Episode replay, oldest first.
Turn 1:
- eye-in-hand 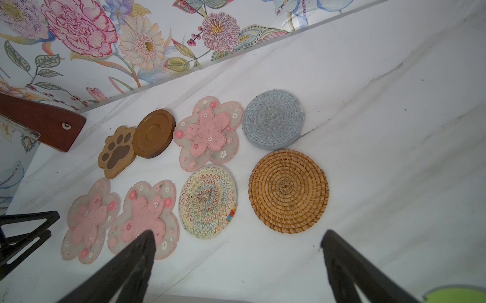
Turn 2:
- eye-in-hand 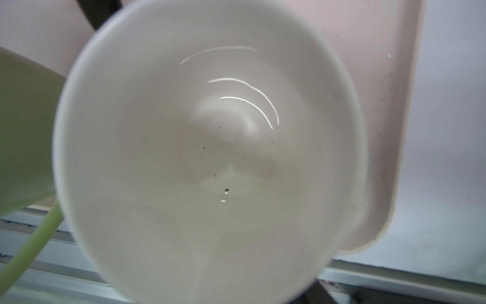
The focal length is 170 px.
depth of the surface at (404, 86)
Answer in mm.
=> 118 mm
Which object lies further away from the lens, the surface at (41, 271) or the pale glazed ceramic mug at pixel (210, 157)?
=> the surface at (41, 271)
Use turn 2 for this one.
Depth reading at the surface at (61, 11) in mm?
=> 134 mm
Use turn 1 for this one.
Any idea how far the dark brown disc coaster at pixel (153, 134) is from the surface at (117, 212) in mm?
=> 161 mm
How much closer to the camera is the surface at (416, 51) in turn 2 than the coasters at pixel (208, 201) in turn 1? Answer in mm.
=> 157 mm
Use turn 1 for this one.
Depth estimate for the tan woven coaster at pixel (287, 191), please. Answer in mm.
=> 235 mm
